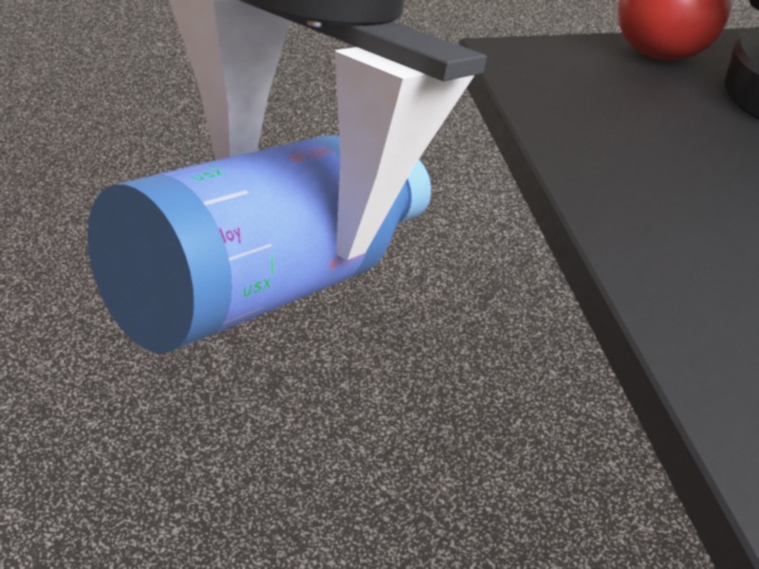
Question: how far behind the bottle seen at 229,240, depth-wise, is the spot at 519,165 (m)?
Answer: 0.300

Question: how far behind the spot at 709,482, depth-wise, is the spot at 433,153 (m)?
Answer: 2.158

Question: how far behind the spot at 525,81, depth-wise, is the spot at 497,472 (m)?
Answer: 0.921

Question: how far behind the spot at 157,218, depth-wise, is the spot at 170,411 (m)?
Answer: 1.410

